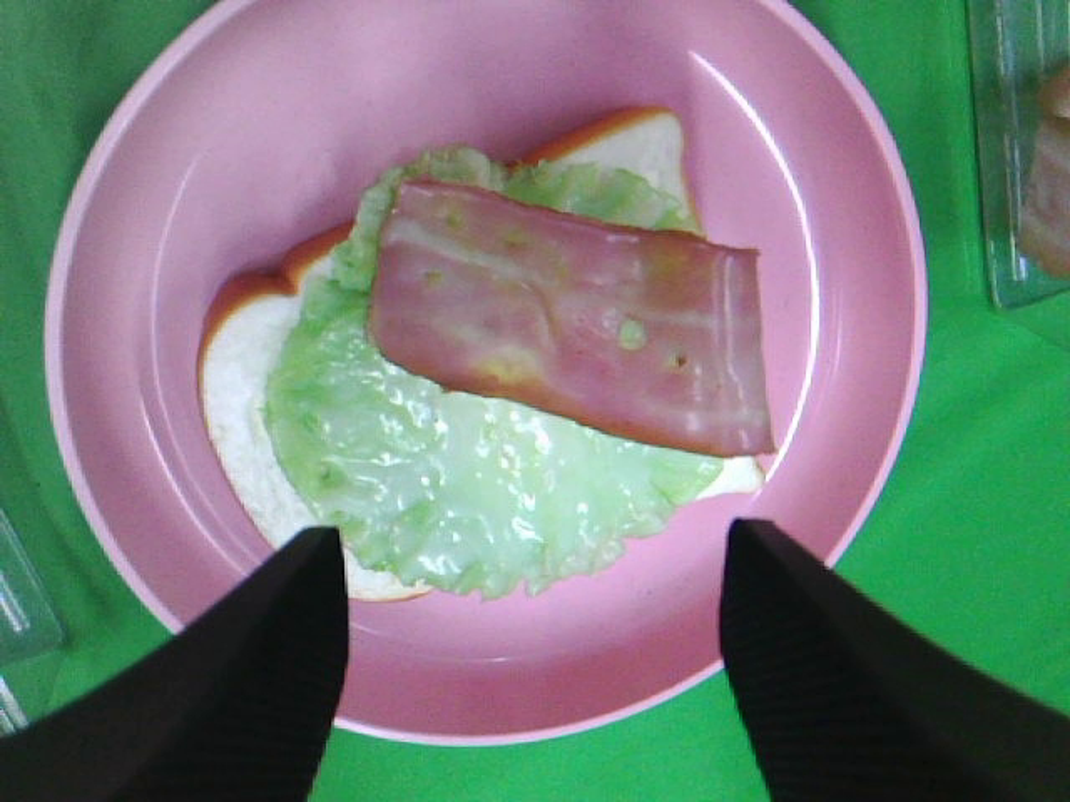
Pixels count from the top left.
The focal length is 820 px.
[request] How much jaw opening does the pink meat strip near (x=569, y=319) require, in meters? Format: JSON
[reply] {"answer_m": 0.042}
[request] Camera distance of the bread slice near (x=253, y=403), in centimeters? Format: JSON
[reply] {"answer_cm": 19.6}
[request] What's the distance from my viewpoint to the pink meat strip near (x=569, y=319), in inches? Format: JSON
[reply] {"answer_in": 6.9}
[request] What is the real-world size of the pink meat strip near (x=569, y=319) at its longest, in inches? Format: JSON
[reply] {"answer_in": 3.4}
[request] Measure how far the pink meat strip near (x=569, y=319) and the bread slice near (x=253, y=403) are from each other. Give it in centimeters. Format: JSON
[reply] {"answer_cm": 7.9}
